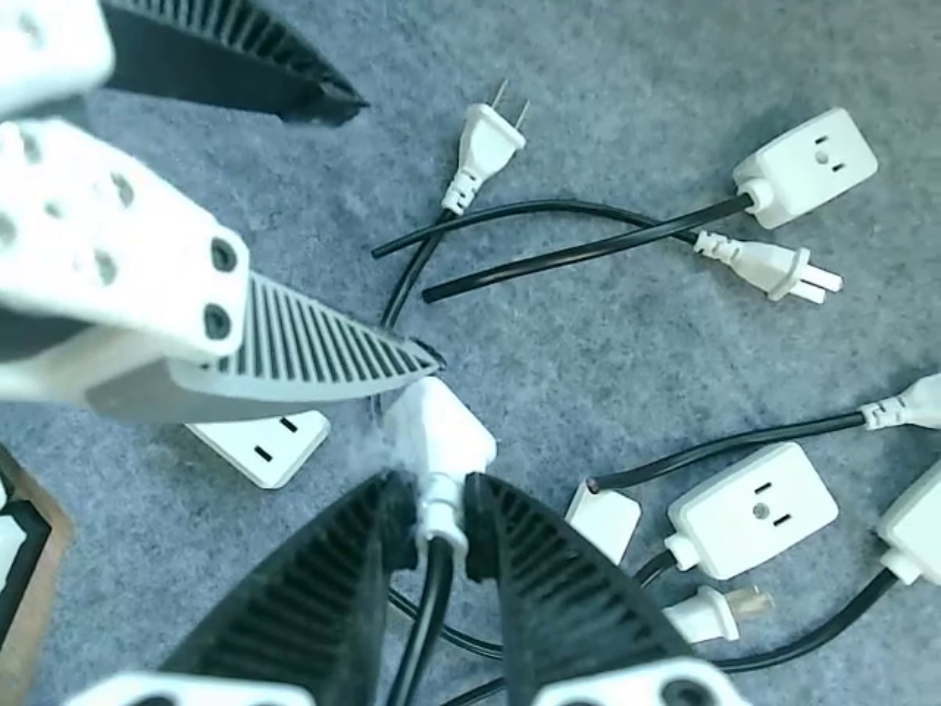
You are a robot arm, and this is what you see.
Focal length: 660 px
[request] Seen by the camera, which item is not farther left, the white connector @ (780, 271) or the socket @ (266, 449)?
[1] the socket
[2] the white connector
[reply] [2]
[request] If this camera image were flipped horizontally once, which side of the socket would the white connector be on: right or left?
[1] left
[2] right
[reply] [1]
